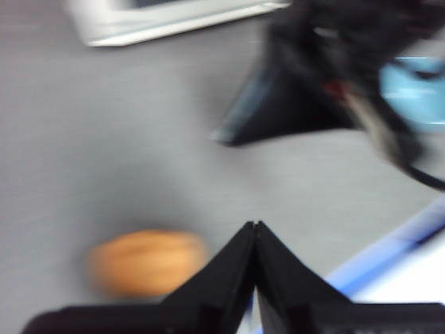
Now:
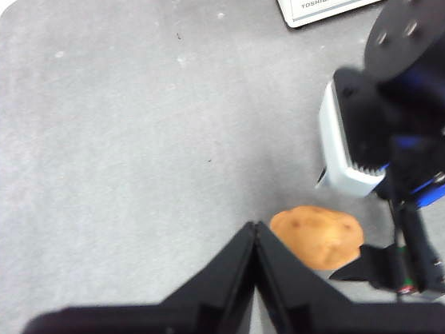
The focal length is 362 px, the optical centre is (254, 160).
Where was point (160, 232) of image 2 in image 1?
out of view
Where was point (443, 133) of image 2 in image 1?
moved
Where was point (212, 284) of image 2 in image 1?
on the gripper
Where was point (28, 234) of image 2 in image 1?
out of view
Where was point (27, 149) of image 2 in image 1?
out of view
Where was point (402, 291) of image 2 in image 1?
hidden
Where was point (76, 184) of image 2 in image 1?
out of view
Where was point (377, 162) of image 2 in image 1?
moved
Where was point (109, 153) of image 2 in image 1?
out of view
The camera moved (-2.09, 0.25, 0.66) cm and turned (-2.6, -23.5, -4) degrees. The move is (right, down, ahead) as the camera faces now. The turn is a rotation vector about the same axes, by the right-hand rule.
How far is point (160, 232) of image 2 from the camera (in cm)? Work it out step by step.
Same point in image 1: out of view, so can't triangulate
Depth by eye ≈ 44.0 cm
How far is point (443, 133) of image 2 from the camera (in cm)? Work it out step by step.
Same point in image 1: it moved, so can't triangulate
Depth by eye ≈ 22.3 cm
